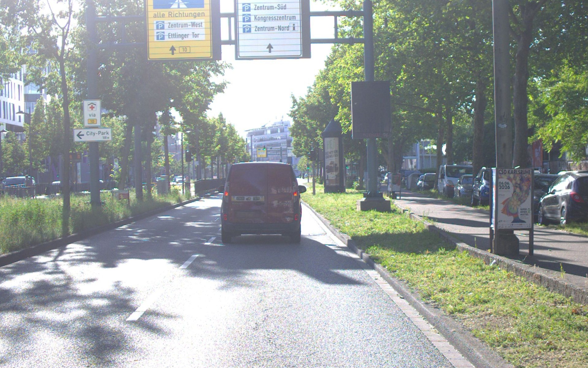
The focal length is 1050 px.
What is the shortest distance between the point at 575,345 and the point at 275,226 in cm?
1377

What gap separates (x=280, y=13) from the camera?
115 ft

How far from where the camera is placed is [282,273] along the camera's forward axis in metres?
16.2

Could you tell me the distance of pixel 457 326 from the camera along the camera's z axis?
997 cm

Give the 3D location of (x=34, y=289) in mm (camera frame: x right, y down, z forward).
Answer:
(-3510, 1412, 14239)

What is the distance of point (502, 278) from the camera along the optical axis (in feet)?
43.6

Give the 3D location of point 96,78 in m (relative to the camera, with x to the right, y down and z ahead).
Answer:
(-6.76, -3.59, 36.07)

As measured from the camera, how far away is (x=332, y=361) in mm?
8659

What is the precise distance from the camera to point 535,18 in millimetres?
35440

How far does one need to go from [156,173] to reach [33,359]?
4201 cm

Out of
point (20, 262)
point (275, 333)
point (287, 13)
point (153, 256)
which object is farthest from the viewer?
point (287, 13)

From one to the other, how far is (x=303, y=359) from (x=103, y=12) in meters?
28.5

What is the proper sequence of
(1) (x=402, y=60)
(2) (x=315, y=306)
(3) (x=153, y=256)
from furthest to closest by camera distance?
1. (1) (x=402, y=60)
2. (3) (x=153, y=256)
3. (2) (x=315, y=306)

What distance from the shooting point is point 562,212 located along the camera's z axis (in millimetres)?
26700

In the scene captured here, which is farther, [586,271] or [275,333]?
[586,271]

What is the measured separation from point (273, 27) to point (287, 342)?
26.4 metres

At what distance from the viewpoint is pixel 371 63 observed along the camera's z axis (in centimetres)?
4413

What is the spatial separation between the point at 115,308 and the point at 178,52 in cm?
2392

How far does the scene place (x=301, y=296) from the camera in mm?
13225

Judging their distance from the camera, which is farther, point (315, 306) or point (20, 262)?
point (20, 262)

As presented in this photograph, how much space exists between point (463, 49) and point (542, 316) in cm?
3482

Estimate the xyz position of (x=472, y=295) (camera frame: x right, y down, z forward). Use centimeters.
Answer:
(201, 125, 1184)
